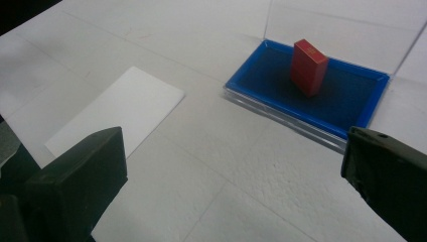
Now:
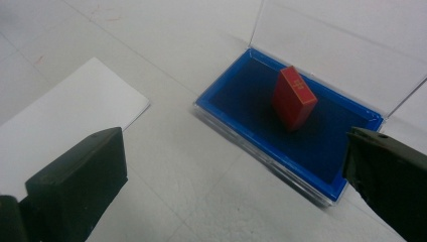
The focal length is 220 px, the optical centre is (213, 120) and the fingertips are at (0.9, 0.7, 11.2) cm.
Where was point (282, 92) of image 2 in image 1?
[298, 62]
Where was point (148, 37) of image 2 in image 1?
[176, 46]
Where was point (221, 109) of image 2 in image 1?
[247, 87]
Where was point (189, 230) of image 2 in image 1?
[234, 186]
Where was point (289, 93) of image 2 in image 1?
[304, 60]
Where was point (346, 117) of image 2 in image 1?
[357, 80]
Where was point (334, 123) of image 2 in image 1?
[347, 86]
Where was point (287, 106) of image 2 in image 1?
[304, 72]
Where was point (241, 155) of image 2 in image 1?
[269, 124]
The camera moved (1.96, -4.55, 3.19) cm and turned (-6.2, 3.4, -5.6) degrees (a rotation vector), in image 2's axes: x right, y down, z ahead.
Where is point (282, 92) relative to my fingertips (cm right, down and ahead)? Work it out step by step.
Match in image 1: (298, 62)
Lens distortion: small
Without the rotation = (298, 62) rotated by (6.2, -3.4, 5.6) degrees = (292, 45)
Parallax in y = 45 - 92 = -47 px
Pixels from centre = 45 - 120 = -75 px
Depth = (focal length × move down - pixels from centre × move ahead) / parallax = (220 × (-4.55) - (-75) × 3.19) / (-47) = (-1001 - (-239.25)) / (-47) = -761.75 / (-47) = 16.2 cm
Right of the camera = (x - centre x) × depth / focal length = (282 - 213) × 16.2 / 220 = 5.1 cm
Down from the camera = (y - centre y) × depth / focal length = (92 - 120) × 16.2 / 220 = -2.1 cm
Offset = (right, down, depth) - fingertips = (5.1, -2.1, 16.2) - (0.9, 0.7, 11.2) = (4.2, -2.8, 5.0) cm
Between the fingers? no
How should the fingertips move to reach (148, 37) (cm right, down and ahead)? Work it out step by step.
Match in image 1: (176, 46)
Lens distortion: small
Without the rotation = (176, 46) rotated by (6.2, -3.4, 5.6) degrees = (170, 13)
Parallax in y = 13 - 37 = -24 px
Pixels from centre = 13 - 120 = -107 px
Depth = (focal length × move down - pixels from centre × move ahead) / parallax = (220 × (-4.55) - (-107) × 3.19) / (-24) = (-1001 - (-341.33)) / (-24) = -659.67 / (-24) = 27.5 cm
Right of the camera = (x - centre x) × depth / focal length = (148 - 213) × 27.5 / 220 = -8.1 cm
Down from the camera = (y - centre y) × depth / focal length = (37 - 120) × 27.5 / 220 = -10.4 cm
Offset = (right, down, depth) - fingertips = (-8.1, -10.4, 27.5) - (0.9, 0.7, 11.2) = (-9.0, -11.1, 16.3) cm
Between the fingers? no
